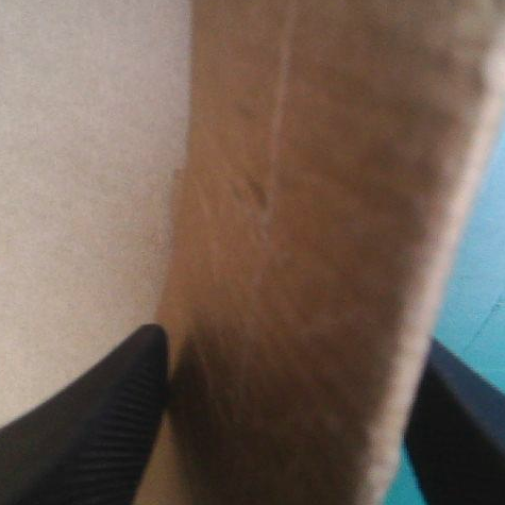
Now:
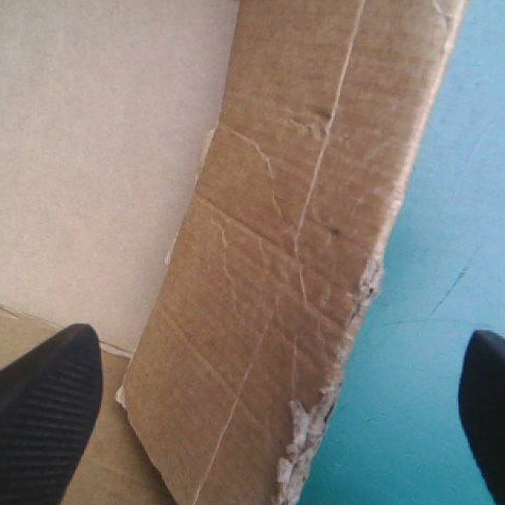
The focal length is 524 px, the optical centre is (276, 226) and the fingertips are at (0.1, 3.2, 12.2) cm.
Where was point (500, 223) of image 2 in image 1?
out of view
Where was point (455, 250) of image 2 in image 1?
[486, 274]
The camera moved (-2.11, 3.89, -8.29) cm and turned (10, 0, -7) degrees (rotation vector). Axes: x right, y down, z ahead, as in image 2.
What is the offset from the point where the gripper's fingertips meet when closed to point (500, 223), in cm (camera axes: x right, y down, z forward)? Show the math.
Same point in image 1: out of view, so can't triangulate
Depth by eye ≈ 23.4 cm
Right of the camera = (x − centre x) × depth ÷ focal length = (500 − 276) × 23.4 ÷ 524 = 10.0 cm
Down from the camera = (y − centre y) × depth ÷ focal length = (223 − 226) × 23.4 ÷ 524 = -0.1 cm
Offset = (right, down, depth) − fingertips = (10.0, -0.1, 23.4) − (0.1, 3.2, 12.2) = (9.9, -3.3, 11.2) cm
Would closing now pinch that exact spot? no
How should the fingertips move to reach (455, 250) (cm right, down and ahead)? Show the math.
Same point in image 1: (486, 274)
Lens distortion: small
Without the rotation = (486, 274) rotated by (-10, 0, 7) degrees = (480, 395)
Parallax in y = 395 − 250 = 145 px
Pixels from centre = 395 − 226 = 169 px
Depth = (focal length × move down − pixels from centre × move ahead) ÷ parallax = (524 × 3.89 − 169 × (-8.29)) ÷ 145 = (2038.36 − (-1401.01)) ÷ 145 = 3439.37 ÷ 145 = 23.7 cm
Right of the camera = (x − centre x) × depth ÷ focal length = (455 − 276) × 23.7 ÷ 524 = 8.1 cm
Down from the camera = (y − centre y) × depth ÷ focal length = (250 − 226) × 23.7 ÷ 524 = 1.1 cm
Offset = (right, down, depth) − fingertips = (8.1, 1.1, 23.7) − (0.1, 3.2, 12.2) = (8.0, -2.1, 11.5) cm
Would closing now pinch that exact spot? no
